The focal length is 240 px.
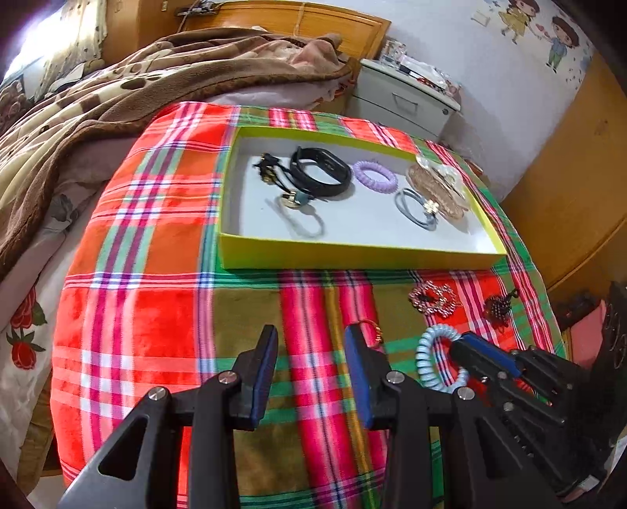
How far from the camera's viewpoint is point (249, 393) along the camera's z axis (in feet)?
0.239

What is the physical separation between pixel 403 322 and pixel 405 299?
0.018 metres

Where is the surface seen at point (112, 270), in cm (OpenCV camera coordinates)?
(-13.7, 0.1, 12.6)

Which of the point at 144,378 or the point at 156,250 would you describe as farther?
the point at 156,250

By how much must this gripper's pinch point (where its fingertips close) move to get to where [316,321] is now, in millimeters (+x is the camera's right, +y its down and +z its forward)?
(4, -2, 17)

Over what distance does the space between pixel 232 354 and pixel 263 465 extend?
0.066 meters

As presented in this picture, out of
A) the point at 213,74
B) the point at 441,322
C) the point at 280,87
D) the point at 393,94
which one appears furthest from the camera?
the point at 393,94

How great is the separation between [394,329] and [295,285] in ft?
0.246

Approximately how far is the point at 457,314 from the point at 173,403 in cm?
20.8

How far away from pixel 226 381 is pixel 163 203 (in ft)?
0.528

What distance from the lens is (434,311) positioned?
0.171 m

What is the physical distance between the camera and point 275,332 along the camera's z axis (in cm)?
11.5

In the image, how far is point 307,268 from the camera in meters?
0.164

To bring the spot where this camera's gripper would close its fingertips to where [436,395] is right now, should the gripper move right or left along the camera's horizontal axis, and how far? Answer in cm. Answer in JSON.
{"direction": "right", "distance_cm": 4.7}

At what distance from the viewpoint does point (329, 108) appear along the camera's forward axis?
0.732 m

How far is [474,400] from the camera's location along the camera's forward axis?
0.060 meters

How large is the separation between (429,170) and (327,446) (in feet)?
0.887

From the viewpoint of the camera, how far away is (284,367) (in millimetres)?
129

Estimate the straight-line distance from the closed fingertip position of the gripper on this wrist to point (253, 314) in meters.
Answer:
0.035

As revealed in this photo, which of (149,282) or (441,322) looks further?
(441,322)

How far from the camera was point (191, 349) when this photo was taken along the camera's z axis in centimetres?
11.9

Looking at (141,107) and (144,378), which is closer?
(144,378)

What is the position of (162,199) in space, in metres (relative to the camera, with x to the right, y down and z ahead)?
(-0.124, -0.059, 0.169)

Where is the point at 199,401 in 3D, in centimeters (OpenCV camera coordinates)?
(-3.5, 4.2, 6.3)

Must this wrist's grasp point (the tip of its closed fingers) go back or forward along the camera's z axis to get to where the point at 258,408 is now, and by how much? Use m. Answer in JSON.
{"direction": "back", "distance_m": 0.062}

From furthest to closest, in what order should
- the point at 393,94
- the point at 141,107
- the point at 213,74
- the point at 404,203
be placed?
the point at 393,94
the point at 213,74
the point at 141,107
the point at 404,203

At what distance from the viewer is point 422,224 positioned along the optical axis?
0.222 meters
